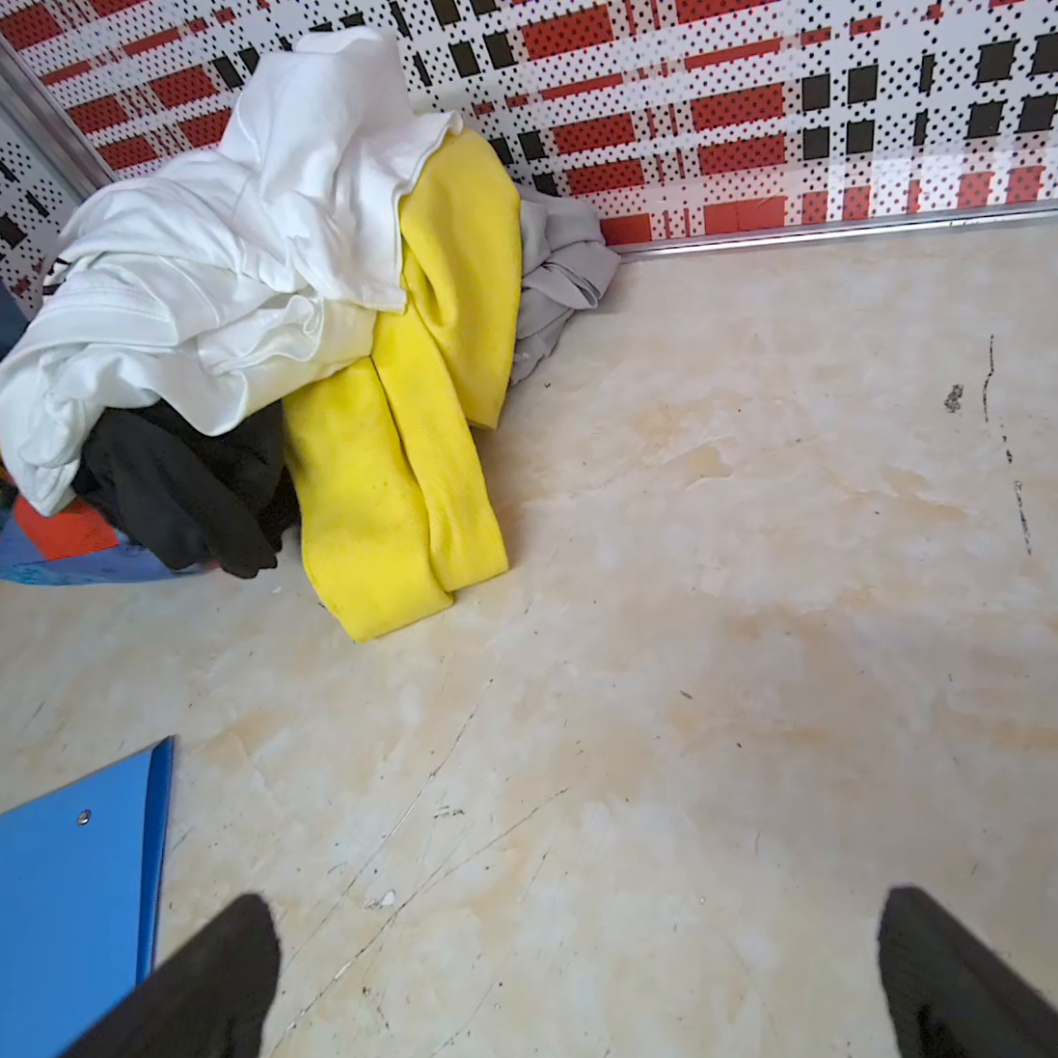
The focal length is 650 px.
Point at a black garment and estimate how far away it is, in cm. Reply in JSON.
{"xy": [198, 496], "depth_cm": 35.9}
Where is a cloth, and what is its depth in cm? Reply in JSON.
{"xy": [230, 262], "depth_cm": 38.4}
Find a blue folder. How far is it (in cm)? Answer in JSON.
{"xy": [24, 946], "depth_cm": 34.2}
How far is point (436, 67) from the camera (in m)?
0.507
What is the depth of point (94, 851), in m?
0.362
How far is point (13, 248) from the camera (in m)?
0.620
